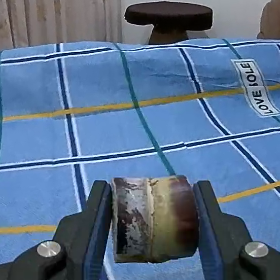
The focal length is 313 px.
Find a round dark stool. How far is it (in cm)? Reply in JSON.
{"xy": [168, 14], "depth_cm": 197.8}
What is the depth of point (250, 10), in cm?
238.1
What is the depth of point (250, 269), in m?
0.071
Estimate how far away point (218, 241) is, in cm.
8.2
